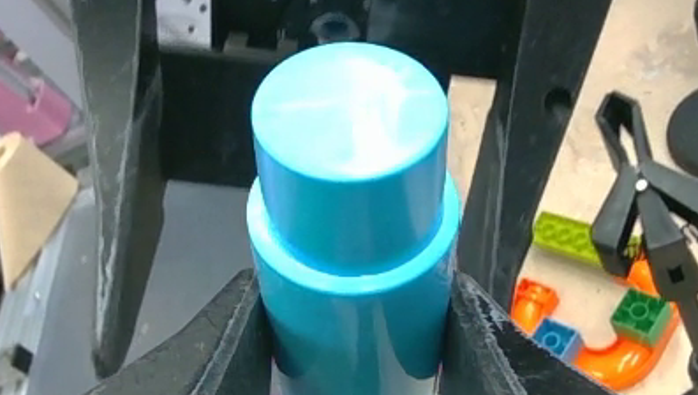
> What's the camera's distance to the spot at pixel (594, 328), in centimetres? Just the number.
60.2
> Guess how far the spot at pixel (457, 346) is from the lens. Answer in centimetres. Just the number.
11.7
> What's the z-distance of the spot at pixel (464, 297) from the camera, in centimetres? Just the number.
12.0
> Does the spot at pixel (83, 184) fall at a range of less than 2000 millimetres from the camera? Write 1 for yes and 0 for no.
1
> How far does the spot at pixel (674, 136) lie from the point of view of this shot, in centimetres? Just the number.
66.1
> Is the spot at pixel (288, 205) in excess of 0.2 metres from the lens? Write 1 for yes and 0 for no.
0
